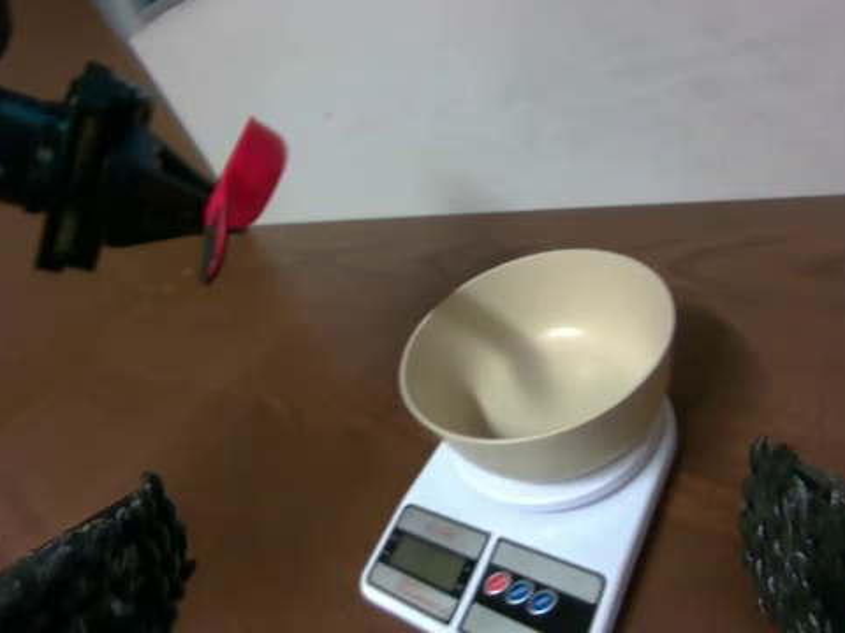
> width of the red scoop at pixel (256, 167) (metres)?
Approximately 0.027 metres.
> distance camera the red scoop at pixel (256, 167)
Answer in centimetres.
It's about 30.5 centimetres away.
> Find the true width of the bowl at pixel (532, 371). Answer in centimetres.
16.1 centimetres, roughly.
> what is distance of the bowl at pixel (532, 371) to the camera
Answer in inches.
Its depth is about 16.0 inches.
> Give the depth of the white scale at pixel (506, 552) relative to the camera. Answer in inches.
Close to 12.9 inches.
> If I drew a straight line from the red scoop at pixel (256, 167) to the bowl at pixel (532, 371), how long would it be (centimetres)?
I get 22.6 centimetres.
